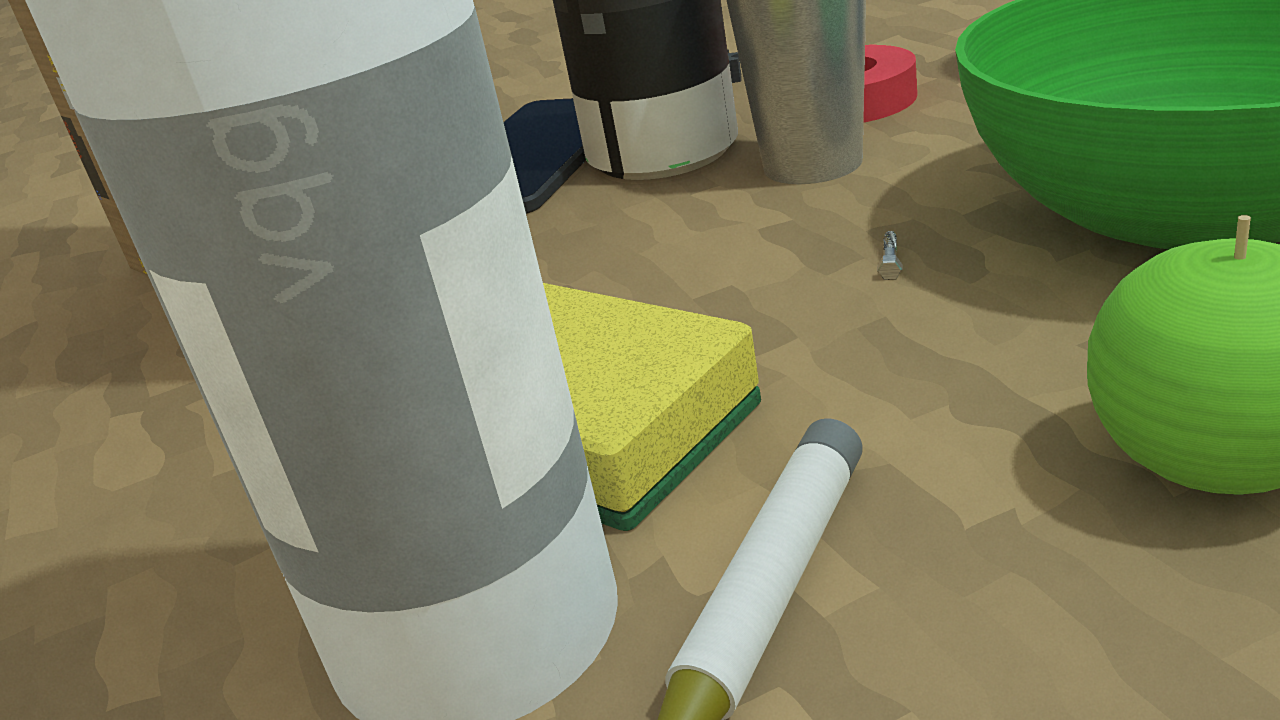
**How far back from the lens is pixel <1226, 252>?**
0.260 m

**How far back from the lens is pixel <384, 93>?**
0.185 m

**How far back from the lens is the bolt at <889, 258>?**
0.399 m

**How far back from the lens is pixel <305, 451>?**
0.212 m

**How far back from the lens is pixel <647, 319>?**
0.347 m

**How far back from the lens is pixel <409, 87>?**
0.188 m

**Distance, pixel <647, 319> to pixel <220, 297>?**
0.169 m

